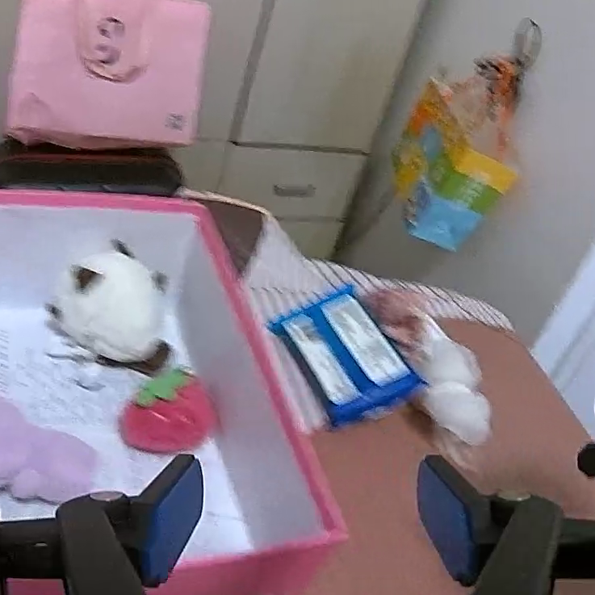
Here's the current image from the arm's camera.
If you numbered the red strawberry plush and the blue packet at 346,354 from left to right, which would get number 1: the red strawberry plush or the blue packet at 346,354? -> the red strawberry plush
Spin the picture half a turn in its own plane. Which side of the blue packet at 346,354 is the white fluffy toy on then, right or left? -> left
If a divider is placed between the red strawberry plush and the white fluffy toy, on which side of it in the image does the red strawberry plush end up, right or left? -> left
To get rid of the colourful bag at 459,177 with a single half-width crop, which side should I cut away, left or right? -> right
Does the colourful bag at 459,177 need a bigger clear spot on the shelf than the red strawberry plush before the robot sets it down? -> yes
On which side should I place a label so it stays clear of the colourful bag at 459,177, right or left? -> left
